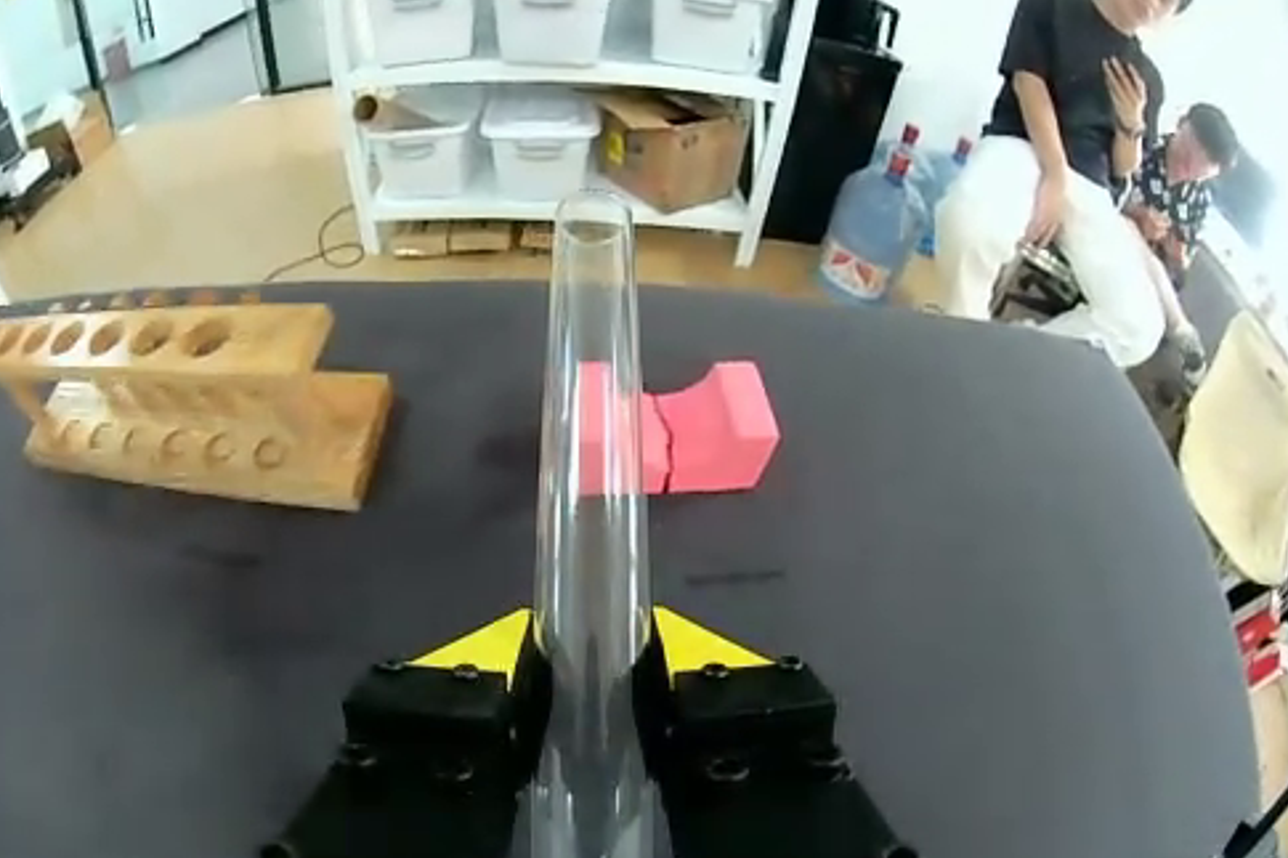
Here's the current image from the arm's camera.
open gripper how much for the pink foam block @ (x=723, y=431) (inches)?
approx. 1.8 inches
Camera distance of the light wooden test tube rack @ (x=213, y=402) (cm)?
approx. 19.6 centimetres
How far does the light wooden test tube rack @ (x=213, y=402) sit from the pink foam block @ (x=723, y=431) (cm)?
approx. 21.4 centimetres
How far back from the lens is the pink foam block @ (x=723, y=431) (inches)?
approx. 8.6 inches
